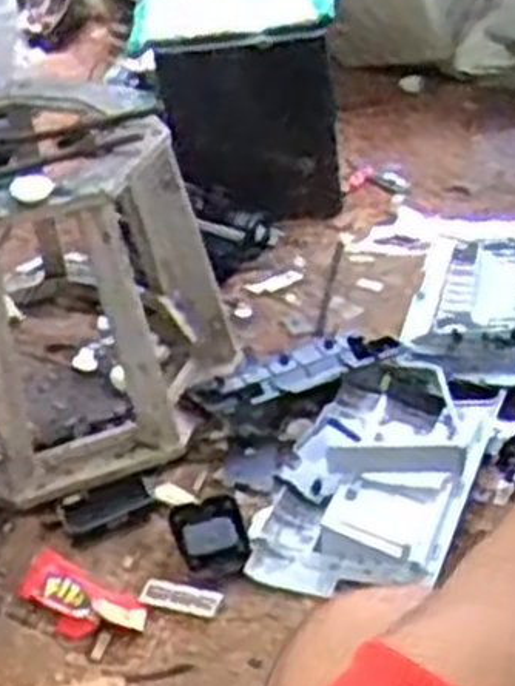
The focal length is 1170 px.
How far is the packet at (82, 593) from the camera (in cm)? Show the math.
Opposite edges: (30, 565), (143, 631)
True size ~ 14.2 cm
Size in the image = sqrt((143 - 30)**2 + (631 - 565)**2) = 131 px
Distance = focal length * true size / size in the image = 1170 * 14.2 / 131 = 126.8 cm
